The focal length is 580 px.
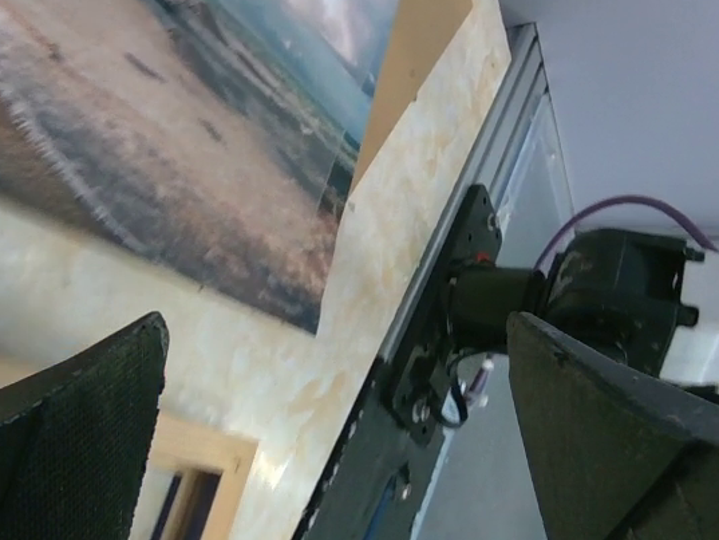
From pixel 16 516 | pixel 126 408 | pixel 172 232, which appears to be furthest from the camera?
pixel 172 232

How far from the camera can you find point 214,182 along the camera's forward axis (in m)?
0.231

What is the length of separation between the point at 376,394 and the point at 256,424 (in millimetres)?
106

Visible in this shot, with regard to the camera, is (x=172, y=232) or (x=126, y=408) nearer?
(x=126, y=408)

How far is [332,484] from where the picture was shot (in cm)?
32.5

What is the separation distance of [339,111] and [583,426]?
0.231m

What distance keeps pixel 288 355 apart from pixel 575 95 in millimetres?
480

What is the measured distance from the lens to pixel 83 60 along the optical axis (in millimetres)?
180

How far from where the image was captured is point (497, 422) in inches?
21.38

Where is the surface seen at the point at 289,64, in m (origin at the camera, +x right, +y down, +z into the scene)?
(-0.033, -0.096, 0.266)

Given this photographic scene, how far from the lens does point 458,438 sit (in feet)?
1.541

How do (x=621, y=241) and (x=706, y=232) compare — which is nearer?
(x=621, y=241)

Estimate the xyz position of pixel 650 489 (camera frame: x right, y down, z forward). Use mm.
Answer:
(41, 31, 83)

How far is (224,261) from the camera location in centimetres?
23.8

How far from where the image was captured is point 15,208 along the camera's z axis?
167 millimetres

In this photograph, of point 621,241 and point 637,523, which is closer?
point 637,523

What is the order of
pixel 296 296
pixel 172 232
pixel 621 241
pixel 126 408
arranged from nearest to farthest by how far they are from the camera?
pixel 126 408 < pixel 172 232 < pixel 296 296 < pixel 621 241

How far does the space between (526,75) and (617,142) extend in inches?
6.01

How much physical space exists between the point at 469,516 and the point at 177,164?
414 millimetres

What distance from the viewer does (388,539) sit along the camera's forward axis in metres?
0.375

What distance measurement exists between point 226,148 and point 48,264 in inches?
3.41

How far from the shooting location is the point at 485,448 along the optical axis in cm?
52.4

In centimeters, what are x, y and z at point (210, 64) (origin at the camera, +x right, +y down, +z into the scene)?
(-5.9, -8.1, 22.5)
